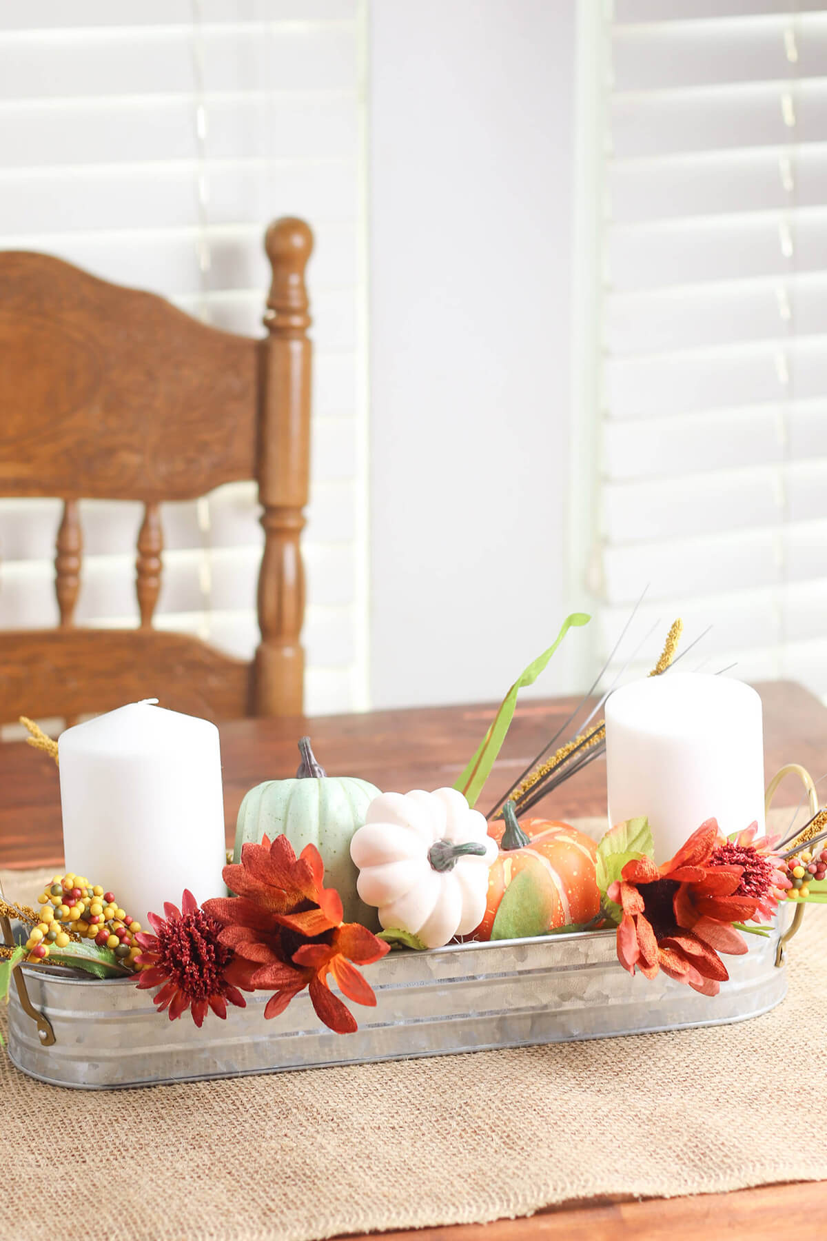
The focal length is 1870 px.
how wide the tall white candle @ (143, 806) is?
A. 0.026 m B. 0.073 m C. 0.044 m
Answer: B
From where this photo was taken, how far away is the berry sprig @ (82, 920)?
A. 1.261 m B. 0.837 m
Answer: B
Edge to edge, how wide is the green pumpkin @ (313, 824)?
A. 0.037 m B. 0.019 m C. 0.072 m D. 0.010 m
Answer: C
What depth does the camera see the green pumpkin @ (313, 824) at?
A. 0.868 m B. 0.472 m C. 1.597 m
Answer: A
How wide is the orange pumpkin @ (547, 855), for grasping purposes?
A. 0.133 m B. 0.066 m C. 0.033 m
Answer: B
